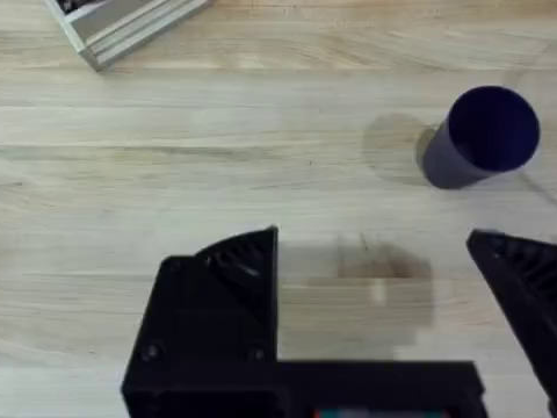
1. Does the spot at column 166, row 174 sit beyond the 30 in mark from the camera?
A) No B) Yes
A)
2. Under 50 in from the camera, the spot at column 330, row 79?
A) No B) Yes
B)
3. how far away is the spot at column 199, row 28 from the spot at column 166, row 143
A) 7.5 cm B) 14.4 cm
B)
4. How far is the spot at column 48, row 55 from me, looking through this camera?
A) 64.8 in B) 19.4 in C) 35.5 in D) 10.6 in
B)
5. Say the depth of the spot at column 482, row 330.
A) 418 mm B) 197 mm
A)
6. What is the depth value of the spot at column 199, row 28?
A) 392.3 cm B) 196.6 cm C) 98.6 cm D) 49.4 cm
D)
